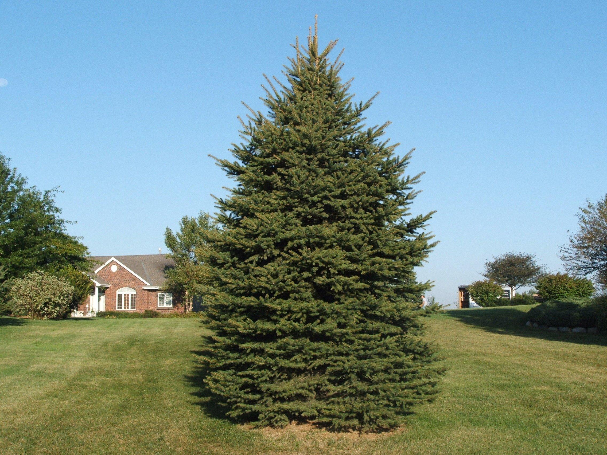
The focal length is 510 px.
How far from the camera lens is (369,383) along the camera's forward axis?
6969 mm

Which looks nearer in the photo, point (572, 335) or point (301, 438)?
point (301, 438)

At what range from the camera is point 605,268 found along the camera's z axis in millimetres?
21797

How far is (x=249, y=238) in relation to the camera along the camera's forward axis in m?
7.56

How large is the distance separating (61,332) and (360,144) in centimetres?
1669

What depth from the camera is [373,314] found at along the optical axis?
7.30 metres

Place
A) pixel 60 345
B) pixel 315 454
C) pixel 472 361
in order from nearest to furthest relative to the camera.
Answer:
1. pixel 315 454
2. pixel 472 361
3. pixel 60 345

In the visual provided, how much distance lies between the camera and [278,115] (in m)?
8.25

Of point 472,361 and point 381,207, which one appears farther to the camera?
point 472,361

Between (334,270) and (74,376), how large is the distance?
805 cm

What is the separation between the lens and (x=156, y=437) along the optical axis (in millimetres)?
7508

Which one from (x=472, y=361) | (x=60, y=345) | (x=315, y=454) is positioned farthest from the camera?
(x=60, y=345)

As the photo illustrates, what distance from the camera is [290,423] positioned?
7.56 meters

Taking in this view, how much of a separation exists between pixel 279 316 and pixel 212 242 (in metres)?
1.69

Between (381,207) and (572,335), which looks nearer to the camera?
(381,207)

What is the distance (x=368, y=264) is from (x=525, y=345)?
9517mm

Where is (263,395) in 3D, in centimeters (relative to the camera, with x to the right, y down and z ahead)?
(-58, 239, 721)

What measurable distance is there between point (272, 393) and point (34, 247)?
25.1 m

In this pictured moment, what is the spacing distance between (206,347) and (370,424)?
283 centimetres

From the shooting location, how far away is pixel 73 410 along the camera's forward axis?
29.7 feet

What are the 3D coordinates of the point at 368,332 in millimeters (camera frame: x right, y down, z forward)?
(938, 1502, 7277)

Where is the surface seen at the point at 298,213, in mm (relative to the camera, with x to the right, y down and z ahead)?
(-78, -211, 7625)

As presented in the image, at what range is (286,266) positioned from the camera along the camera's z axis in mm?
7195
